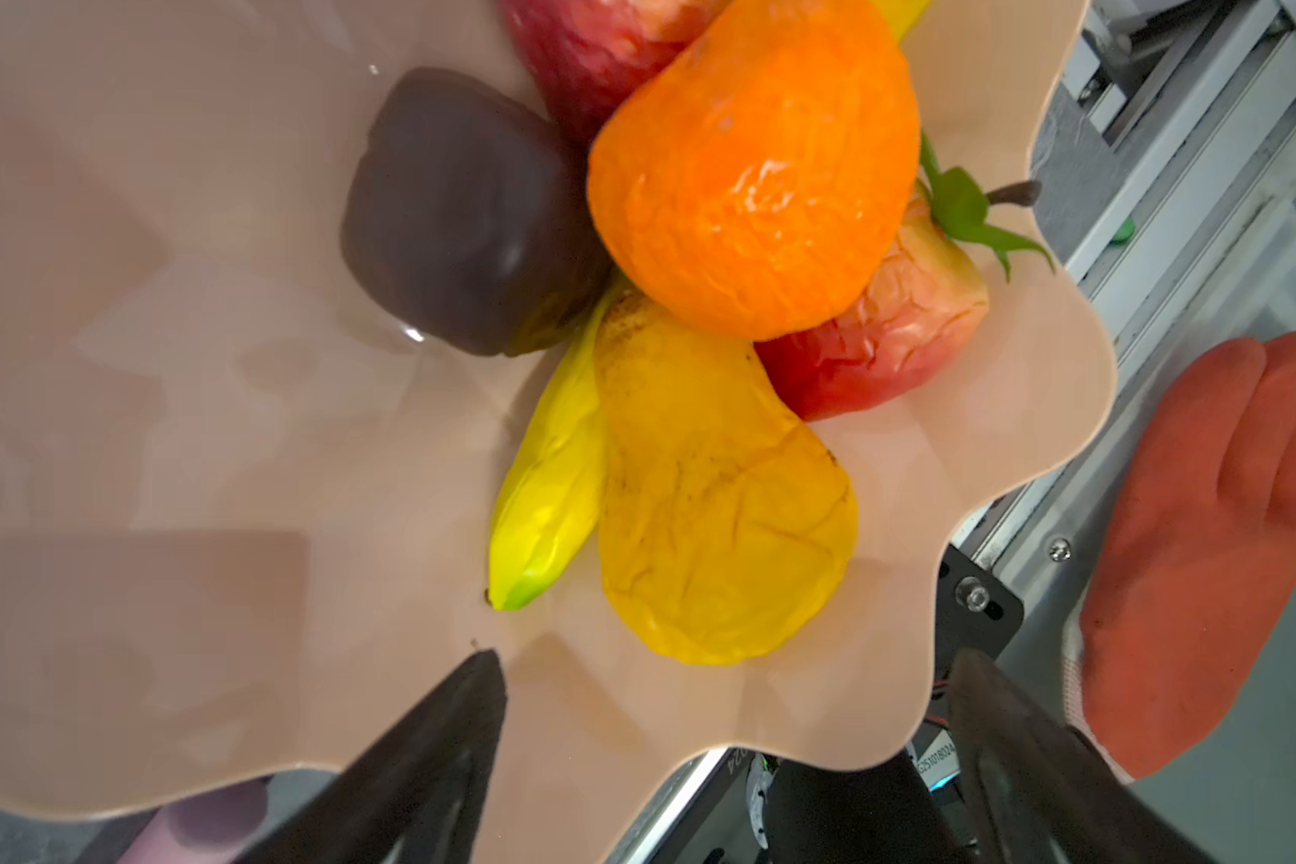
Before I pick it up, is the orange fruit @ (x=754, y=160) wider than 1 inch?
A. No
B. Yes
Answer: B. Yes
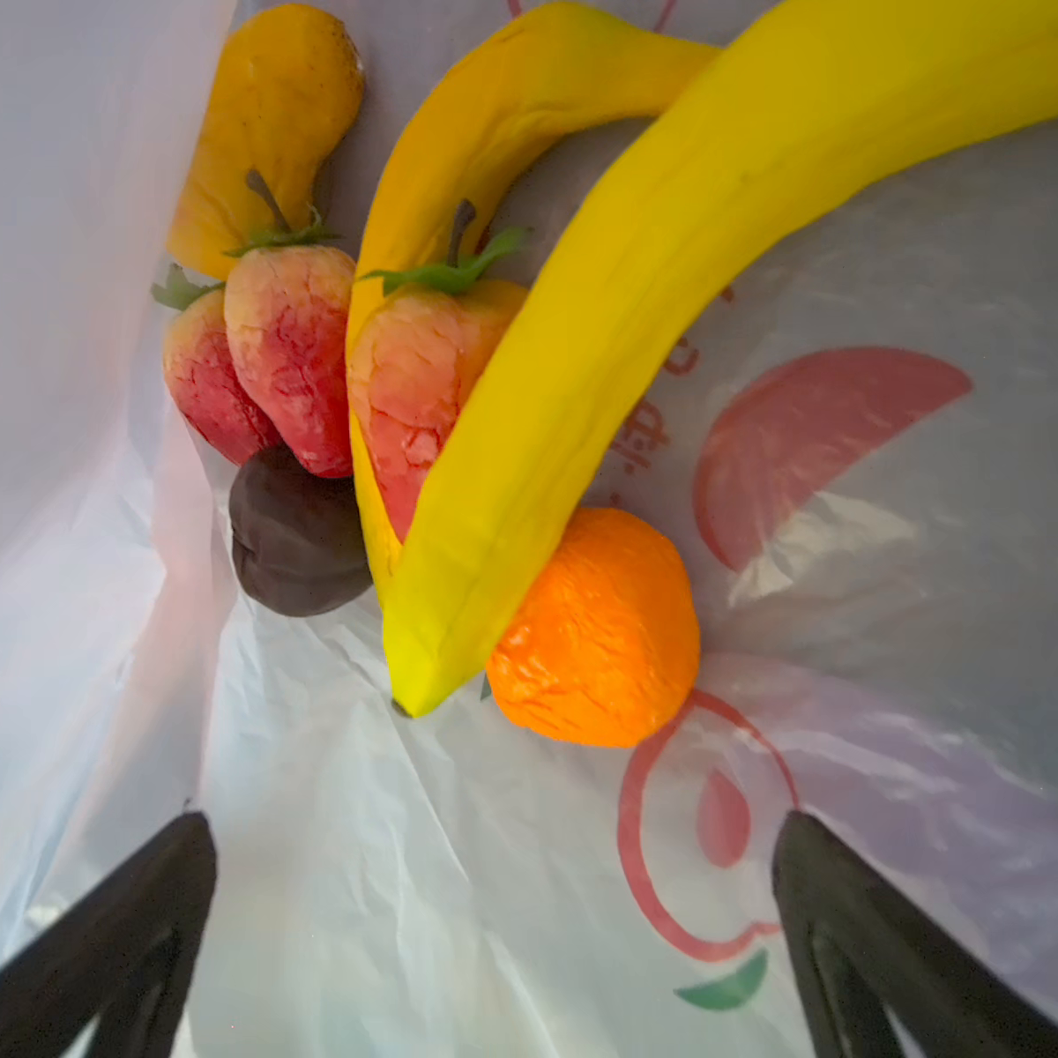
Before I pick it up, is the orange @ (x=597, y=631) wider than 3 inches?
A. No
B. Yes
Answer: A. No
